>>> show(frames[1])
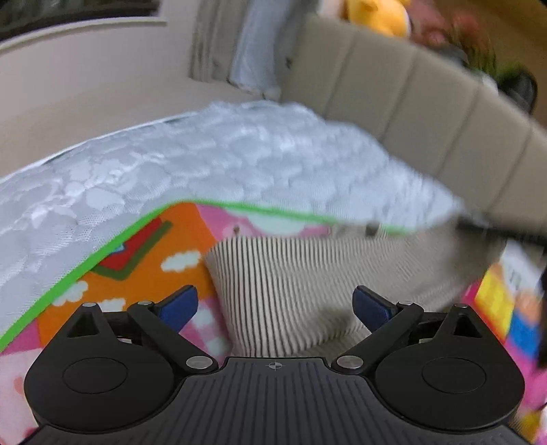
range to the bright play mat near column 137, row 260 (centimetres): 20.1
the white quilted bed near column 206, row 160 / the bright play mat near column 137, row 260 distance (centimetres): 20.3
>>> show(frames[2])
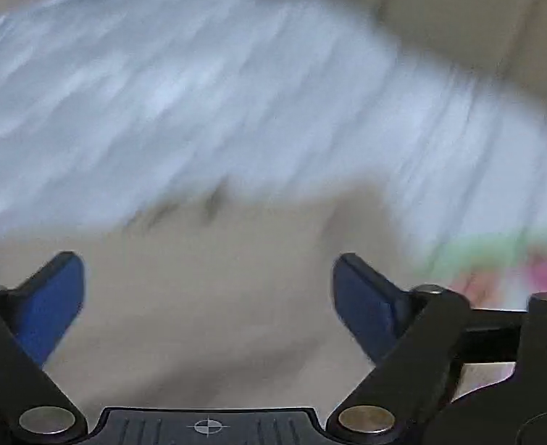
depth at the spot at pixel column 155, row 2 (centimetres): 59.3
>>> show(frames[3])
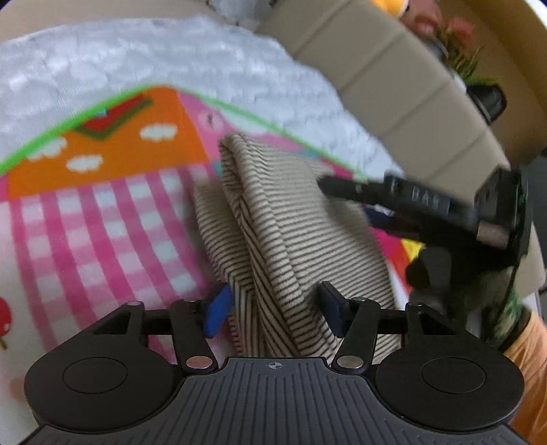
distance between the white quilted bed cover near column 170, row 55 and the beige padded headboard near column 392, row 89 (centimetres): 56.9
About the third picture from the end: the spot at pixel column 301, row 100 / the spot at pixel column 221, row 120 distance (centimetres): 35.0
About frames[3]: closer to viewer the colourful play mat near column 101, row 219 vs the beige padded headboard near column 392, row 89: colourful play mat
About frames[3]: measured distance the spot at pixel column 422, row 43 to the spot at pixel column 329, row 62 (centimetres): 29.0
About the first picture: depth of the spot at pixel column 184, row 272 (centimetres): 20.8
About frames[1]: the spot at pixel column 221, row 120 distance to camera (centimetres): 46.1
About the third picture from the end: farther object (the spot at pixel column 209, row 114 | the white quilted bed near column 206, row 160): spot at pixel column 209, row 114
